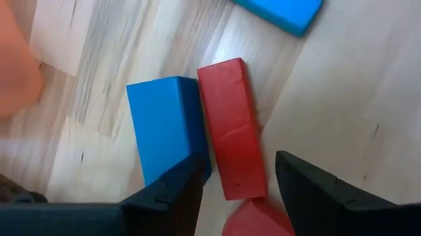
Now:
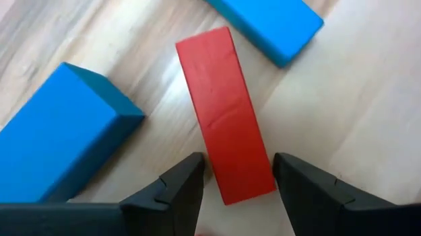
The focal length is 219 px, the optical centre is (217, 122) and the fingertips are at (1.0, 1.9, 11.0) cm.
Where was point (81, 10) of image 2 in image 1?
[128, 33]
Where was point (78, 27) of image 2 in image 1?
[129, 46]
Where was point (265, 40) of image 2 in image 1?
[278, 18]
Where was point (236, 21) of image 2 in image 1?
[250, 6]
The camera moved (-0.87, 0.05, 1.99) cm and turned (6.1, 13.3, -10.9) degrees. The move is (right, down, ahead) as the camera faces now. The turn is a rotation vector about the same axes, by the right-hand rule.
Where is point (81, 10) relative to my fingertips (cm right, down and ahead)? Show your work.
In image 1: (128, 33)
Lens distortion: small
Without the rotation = (128, 33) rotated by (-6.1, -13.3, 10.9) degrees = (86, 29)
Disparity in y = 29 - 10 = 19 px
Pixels from centre = 29 - 122 = -93 px
Depth = (focal length · move down - pixels from centre · move ahead) / disparity = (219 · 0.05 - (-93) · 1.99) / 19 = (10.95 - (-185.07)) / 19 = 196.02 / 19 = 10.3 cm
Right of the camera ≈ -6.5 cm
Down from the camera ≈ -5.4 cm
From the fingertips = (right, down, depth) - fingertips = (-6.5, -5.4, 10.3) - (1.0, 1.9, 11.0) = (-7.5, -7.3, -0.7) cm
Between the fingers? no
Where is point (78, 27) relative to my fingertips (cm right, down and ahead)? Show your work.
In image 1: (129, 46)
Lens distortion: small
Without the rotation = (129, 46) rotated by (-6.1, -13.3, 10.9) degrees = (84, 42)
Disparity in y = 42 - 27 = 15 px
Pixels from centre = 42 - 122 = -80 px
Depth = (focal length · move down - pixels from centre · move ahead) / disparity = (219 · 0.05 - (-80) · 1.99) / 15 = (10.95 - (-159.2)) / 15 = 170.15 / 15 = 11.3 cm
Right of the camera ≈ -7.3 cm
Down from the camera ≈ -5.0 cm
From the fingertips = (right, down, depth) - fingertips = (-7.3, -5.0, 11.3) - (1.0, 1.9, 11.0) = (-8.3, -6.9, 0.3) cm
Between the fingers? no
